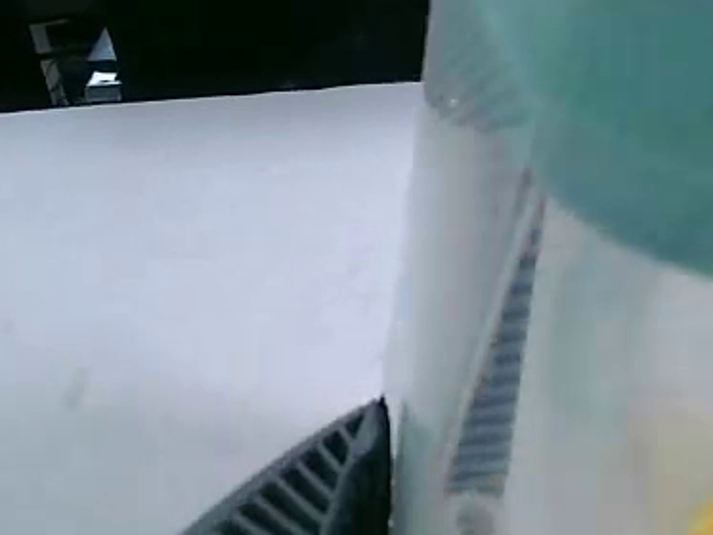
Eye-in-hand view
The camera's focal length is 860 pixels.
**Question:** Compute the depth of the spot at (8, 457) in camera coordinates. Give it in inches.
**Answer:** Somewhere near 12 inches.

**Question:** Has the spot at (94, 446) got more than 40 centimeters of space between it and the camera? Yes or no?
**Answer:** No.

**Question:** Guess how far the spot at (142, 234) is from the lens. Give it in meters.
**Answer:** Depth: 0.40 meters.

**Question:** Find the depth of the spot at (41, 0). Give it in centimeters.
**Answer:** Close to 142 centimeters.

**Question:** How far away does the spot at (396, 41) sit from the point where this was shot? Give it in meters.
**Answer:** That's 0.66 meters.

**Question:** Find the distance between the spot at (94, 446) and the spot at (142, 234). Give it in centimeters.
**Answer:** Approximately 12 centimeters.

